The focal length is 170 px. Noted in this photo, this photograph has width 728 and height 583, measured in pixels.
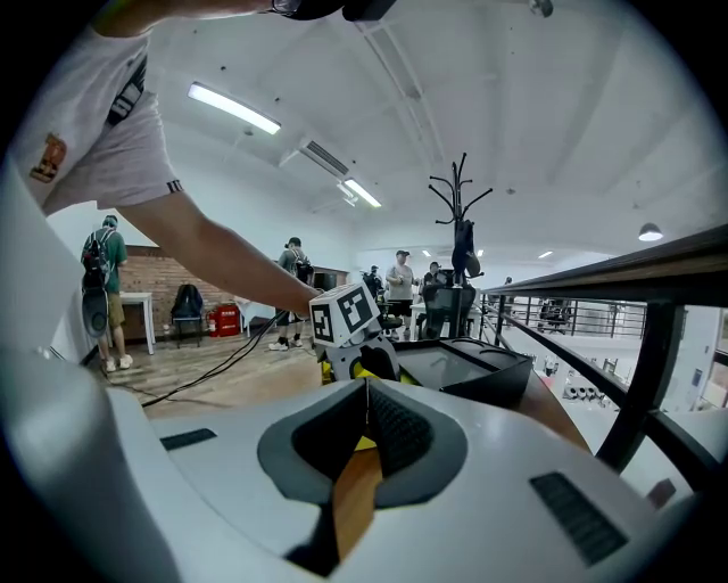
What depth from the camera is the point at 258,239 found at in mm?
2556

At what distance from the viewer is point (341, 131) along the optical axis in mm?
1619

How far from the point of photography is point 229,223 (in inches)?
83.21

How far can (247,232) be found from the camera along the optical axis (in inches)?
93.53

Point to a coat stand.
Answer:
(460, 246)
